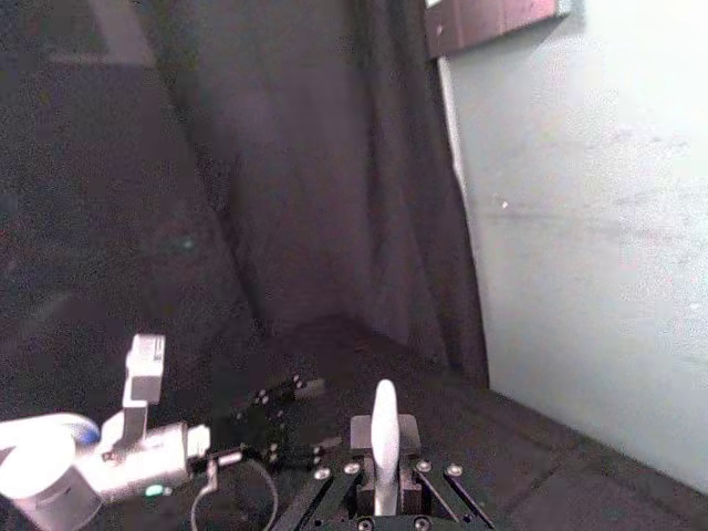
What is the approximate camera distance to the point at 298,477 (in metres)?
0.528

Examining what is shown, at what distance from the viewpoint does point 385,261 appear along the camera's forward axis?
3.186 feet

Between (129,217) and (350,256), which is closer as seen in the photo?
(129,217)

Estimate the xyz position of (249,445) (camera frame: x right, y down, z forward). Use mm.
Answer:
(-104, 179, 433)

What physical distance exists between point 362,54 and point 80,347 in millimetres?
748

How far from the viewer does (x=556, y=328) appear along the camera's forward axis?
85.8 centimetres

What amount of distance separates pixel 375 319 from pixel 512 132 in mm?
489

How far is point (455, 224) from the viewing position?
919mm

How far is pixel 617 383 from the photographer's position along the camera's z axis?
78.6 cm

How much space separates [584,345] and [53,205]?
962 mm

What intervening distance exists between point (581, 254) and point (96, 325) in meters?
0.867

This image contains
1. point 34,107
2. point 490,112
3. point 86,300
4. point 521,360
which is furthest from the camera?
point 521,360

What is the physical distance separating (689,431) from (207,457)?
2.486 feet

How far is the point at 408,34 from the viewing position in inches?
32.35

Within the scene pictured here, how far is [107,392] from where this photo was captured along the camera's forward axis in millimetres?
808

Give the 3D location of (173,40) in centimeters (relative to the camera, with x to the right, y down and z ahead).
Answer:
(-29.7, -37.3, 71.2)

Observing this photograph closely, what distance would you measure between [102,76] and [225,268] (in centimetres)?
37.8

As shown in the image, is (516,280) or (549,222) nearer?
(549,222)

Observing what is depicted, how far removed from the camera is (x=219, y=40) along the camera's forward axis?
2.439ft

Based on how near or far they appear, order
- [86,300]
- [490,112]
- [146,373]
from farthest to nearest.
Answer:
[490,112]
[86,300]
[146,373]

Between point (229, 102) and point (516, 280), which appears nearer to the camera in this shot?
point (229, 102)

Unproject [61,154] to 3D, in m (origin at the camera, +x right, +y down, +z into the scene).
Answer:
(-0.462, -0.178, 0.684)

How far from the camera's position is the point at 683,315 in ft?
2.154
